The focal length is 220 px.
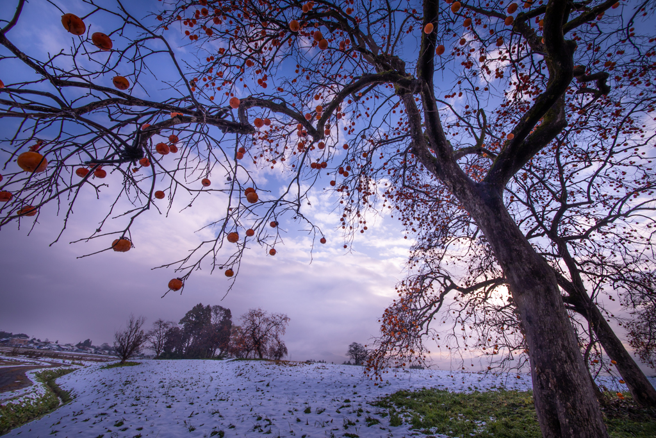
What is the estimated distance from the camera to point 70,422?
5668 mm

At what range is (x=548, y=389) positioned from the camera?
186 centimetres

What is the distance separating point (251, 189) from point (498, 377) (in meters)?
14.0

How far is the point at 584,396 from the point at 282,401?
743 cm

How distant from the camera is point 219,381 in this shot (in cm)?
1145

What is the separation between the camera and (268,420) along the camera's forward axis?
509cm

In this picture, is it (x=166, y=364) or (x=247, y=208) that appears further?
(x=166, y=364)

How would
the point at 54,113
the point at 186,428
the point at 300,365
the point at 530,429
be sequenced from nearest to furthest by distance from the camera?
the point at 54,113 → the point at 530,429 → the point at 186,428 → the point at 300,365

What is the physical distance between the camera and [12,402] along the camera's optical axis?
8.60 metres

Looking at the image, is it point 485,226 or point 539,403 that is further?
point 485,226

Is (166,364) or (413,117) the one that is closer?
(413,117)

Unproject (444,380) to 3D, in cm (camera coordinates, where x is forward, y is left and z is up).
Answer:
(955, -497, -690)

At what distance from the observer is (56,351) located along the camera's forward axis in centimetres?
5384

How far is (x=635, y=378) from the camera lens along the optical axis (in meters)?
4.02

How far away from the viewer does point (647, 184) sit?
4.22 metres

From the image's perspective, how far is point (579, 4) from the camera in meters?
2.99

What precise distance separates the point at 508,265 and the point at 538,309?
18.2 inches

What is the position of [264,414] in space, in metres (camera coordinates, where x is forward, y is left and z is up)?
(5.55, 1.57, -4.86)

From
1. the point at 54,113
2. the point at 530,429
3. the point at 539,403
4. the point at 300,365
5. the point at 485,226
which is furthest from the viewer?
the point at 300,365

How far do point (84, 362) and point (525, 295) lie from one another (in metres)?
48.9

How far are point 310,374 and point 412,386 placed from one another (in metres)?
5.26

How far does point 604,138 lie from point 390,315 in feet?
18.8

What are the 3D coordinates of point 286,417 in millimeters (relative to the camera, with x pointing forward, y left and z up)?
(5250, 972, -4671)
